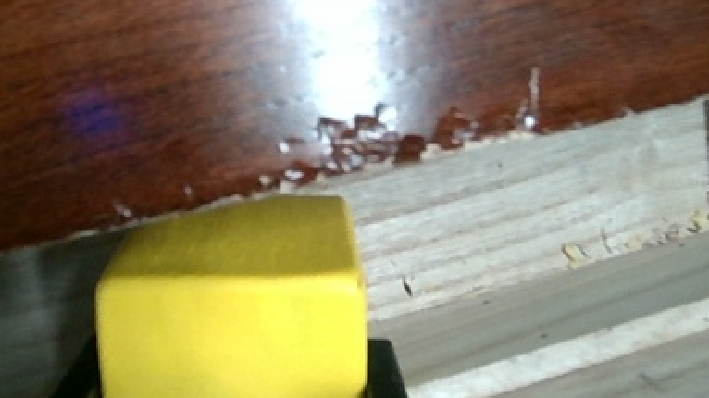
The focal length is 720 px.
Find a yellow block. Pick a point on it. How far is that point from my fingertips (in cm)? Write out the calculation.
Where the fingertips would meet: at (244, 378), depth ≈ 16.4 cm
Yellow block: at (232, 308), depth ≈ 12.8 cm
Forward = object depth − fingertip depth = 12.8 − 16.4 = -3.6 cm
Right of the fingertips ≈ 0.0 cm
Down from the fingertips ≈ -2.6 cm
Distance = √(forward² + right² + down²) = √((-3.6)² + 0.0² + (-2.6)²) = 4.4 cm
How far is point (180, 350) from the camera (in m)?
0.130
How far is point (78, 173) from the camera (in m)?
0.105
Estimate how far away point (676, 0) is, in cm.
12.5
